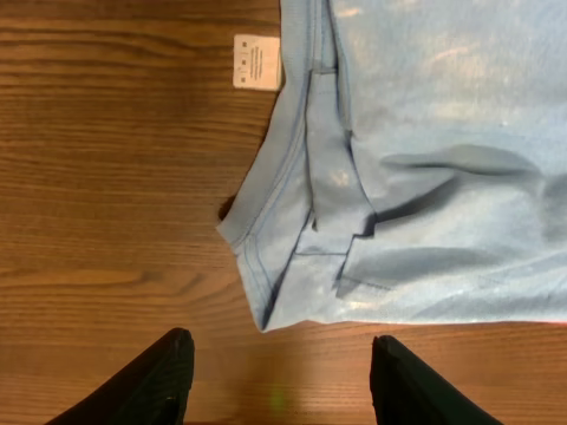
**Quick one: depth of the spot at (542, 305) (inches)?**
~11.1 inches

**Which one's further back, the spot at (321, 28) or the spot at (336, 202)?**
The spot at (336, 202)

**Which object, the spot at (395, 360) or the spot at (0, 53), has more distance to the camera?**
The spot at (0, 53)

**How far does the spot at (248, 287) lie from the point of view of this shot (inches)?**
~10.7 inches

**Work out how far the spot at (117, 184) is from the camera's viewpoint. In inches, please.**
~9.4 inches

**If you stretched a string from the spot at (321, 28) straight to the spot at (248, 287), how long would it be (inches)?**
~6.8 inches

